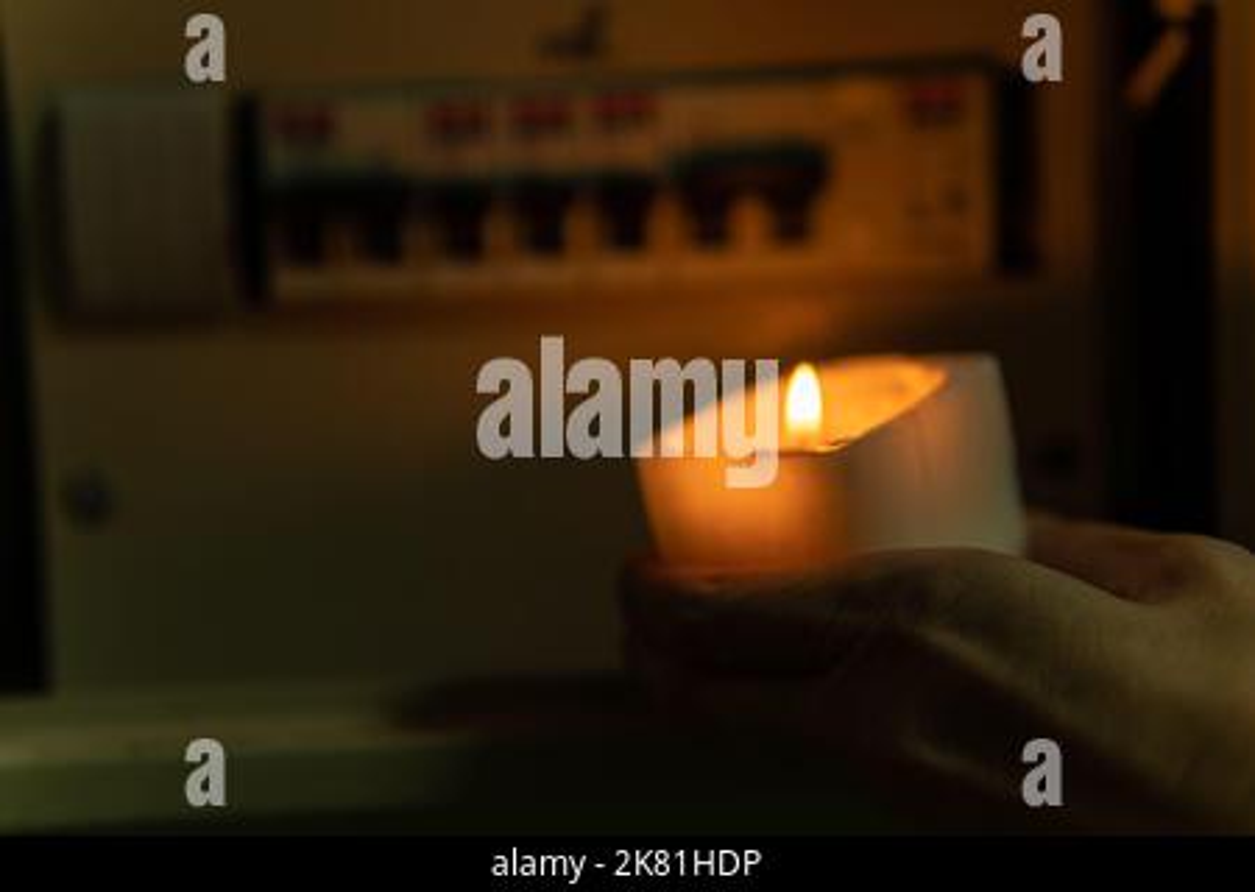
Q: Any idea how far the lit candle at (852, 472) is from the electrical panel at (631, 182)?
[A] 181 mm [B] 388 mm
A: A
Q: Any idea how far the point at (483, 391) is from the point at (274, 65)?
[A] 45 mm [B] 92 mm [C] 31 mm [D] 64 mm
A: B
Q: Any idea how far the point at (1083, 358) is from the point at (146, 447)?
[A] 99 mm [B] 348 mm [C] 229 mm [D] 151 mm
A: C
